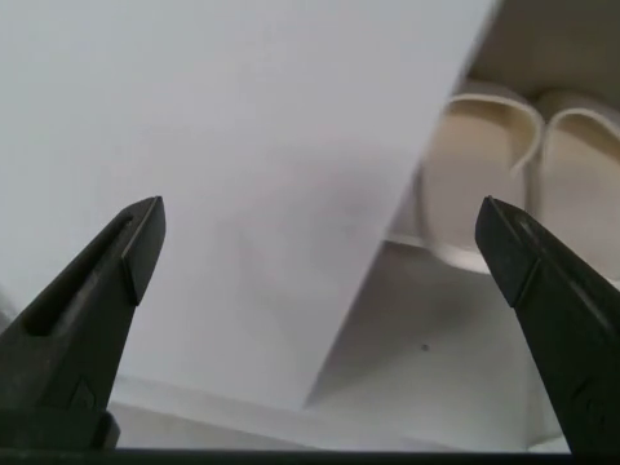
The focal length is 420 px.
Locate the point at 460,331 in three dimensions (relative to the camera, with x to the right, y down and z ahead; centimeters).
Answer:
(20.6, 13.6, 59.0)

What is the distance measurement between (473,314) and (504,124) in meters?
0.27

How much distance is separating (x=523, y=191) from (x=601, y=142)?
0.375ft

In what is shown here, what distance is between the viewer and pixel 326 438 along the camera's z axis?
0.50 meters

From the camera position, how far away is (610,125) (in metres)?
0.43

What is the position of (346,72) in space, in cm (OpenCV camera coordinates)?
(1.4, -6.1, 16.3)

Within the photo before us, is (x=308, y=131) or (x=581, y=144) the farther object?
(x=581, y=144)

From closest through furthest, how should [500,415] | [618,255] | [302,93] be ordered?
[302,93] < [618,255] < [500,415]

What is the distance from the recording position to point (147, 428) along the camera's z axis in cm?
60.2

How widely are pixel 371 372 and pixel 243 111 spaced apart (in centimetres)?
45.0

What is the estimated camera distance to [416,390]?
54.0 cm

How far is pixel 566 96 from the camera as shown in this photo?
0.45 metres

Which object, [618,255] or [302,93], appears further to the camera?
[618,255]

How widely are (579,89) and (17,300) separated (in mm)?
558

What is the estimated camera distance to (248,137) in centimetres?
18.9

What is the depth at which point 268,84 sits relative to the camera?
0.17 meters

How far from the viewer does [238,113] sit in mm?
179

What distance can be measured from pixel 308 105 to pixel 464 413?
1.593ft

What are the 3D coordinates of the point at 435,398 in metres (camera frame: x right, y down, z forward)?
(0.157, 0.208, 0.536)

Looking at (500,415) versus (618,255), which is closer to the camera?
(618,255)

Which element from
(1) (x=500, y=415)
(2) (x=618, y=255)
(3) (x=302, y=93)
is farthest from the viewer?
(1) (x=500, y=415)

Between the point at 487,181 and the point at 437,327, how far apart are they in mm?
247

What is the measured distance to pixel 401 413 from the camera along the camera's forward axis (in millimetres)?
522
